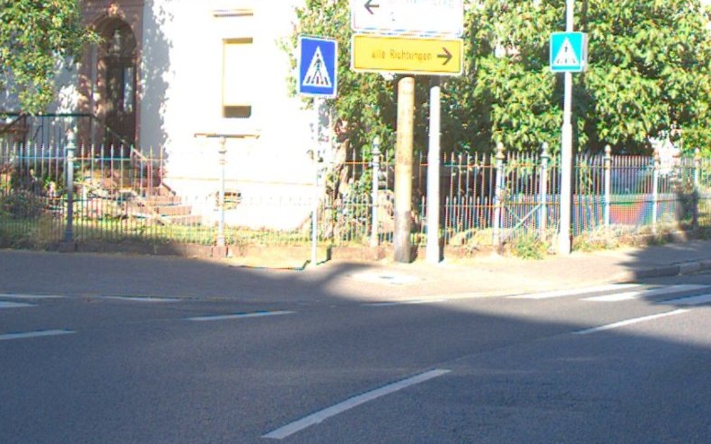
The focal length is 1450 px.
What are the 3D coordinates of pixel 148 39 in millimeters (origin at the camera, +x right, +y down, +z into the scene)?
(-3987, -3346, 27986)

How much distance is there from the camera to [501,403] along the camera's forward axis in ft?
30.9

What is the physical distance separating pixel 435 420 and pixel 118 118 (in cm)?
2149

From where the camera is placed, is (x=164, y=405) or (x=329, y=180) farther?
(x=329, y=180)

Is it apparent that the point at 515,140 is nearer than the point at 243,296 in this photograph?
No

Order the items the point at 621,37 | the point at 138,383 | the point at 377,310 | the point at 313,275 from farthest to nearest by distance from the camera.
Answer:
the point at 621,37 → the point at 313,275 → the point at 377,310 → the point at 138,383

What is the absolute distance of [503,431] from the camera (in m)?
8.24

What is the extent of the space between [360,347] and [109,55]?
18.5 m

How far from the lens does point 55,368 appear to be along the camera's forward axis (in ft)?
35.2

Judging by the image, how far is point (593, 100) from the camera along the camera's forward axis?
2530 cm

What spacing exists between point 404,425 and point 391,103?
14998 millimetres

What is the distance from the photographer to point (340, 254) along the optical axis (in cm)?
2088

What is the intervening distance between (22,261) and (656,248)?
36.2 feet

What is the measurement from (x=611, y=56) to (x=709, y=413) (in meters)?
17.7

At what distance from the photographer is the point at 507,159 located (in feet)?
81.2

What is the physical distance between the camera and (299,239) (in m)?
22.8

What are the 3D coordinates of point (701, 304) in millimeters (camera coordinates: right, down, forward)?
(3931, 895, 16418)

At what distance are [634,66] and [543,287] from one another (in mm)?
7959

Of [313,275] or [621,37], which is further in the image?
[621,37]

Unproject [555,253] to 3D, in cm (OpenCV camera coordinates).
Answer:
(319, 48, 2308)

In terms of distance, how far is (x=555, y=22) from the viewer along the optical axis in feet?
86.9

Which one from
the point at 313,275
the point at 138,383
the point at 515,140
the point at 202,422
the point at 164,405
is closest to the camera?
the point at 202,422

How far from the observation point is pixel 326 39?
22362 mm
